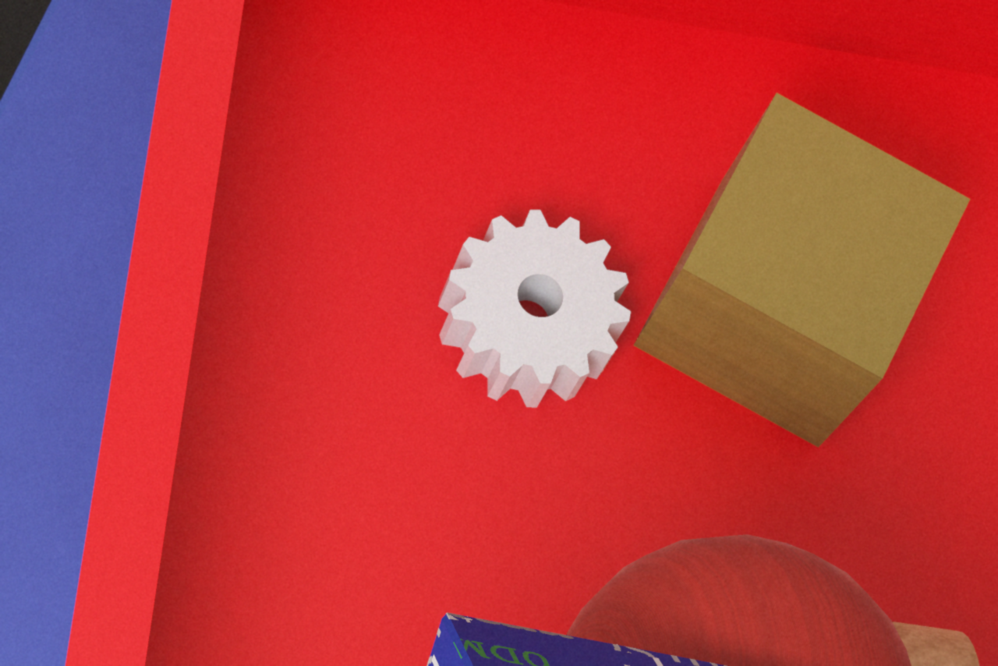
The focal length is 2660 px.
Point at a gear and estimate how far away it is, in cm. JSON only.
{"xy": [544, 281], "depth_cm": 54.6}
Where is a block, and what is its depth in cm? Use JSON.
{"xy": [802, 272], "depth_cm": 52.1}
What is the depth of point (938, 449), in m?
0.561
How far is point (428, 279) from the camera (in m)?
0.554
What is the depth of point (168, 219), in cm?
47.2
